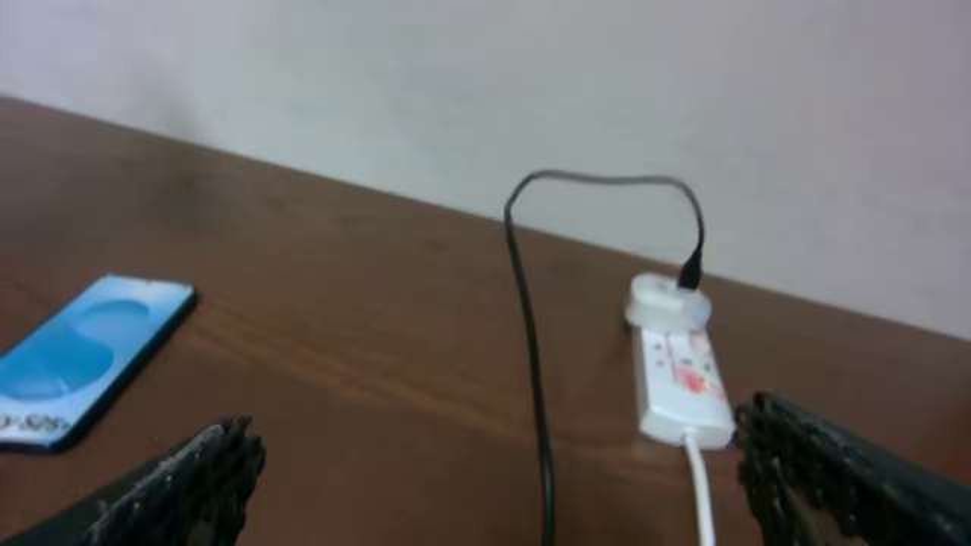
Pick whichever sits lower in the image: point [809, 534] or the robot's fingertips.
point [809, 534]
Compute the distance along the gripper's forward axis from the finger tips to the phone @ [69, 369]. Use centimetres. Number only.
17.3
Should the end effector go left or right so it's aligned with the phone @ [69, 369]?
left
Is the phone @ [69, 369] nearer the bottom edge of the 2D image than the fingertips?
no
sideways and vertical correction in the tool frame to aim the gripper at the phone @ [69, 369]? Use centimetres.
left by 25.3, then down by 10.8
